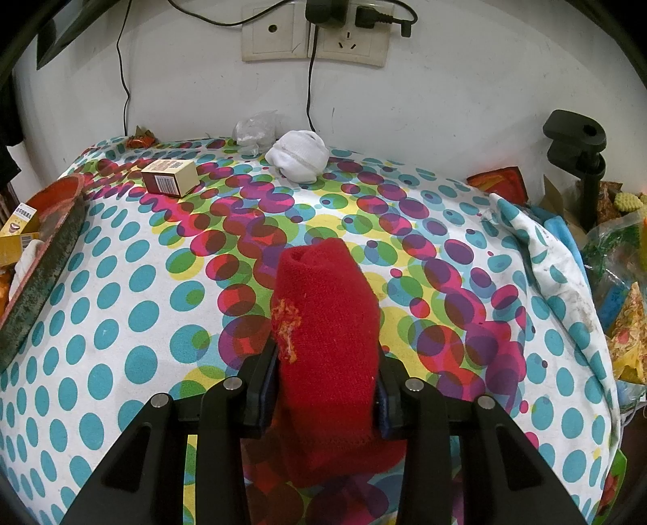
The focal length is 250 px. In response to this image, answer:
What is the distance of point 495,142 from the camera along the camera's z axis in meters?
0.210

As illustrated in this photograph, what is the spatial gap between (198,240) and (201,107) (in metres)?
0.246

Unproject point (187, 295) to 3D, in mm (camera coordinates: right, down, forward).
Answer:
(-85, 14, 140)

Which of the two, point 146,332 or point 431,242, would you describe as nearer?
point 146,332

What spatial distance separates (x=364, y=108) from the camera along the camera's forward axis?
234 mm

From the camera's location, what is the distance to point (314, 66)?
206mm

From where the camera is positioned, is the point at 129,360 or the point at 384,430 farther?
the point at 129,360

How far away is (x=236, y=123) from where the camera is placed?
0.919 feet

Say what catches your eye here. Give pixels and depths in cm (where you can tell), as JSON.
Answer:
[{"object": "red sock", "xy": [327, 323], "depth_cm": 7.9}, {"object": "bench", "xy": [121, 323], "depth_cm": 12.1}, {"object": "small brown box", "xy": [170, 178], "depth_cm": 18.7}, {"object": "red basin", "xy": [48, 242]}]

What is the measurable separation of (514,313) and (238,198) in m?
0.232

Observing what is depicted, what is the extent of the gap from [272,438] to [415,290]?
120mm

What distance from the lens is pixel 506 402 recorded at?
0.285ft

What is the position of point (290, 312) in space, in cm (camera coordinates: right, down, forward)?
(-1.1, 1.3, 8.4)

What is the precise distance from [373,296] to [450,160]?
0.835ft

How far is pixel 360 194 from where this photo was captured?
21.7 cm

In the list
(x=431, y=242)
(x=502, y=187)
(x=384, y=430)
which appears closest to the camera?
(x=384, y=430)

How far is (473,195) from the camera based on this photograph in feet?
0.795

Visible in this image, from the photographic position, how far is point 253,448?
9.0 centimetres
